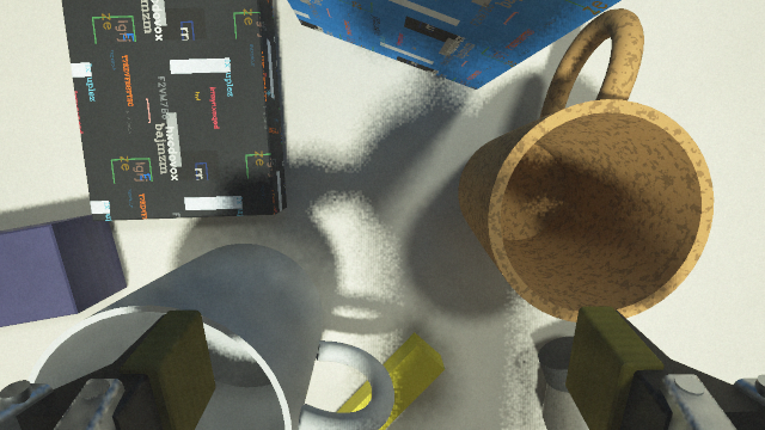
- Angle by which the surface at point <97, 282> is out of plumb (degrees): 0
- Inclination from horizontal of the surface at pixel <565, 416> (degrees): 54
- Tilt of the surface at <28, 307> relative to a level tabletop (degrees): 0
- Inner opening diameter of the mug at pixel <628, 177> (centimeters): 6.7
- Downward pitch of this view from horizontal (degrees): 81
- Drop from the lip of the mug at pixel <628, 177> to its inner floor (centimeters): 8.6
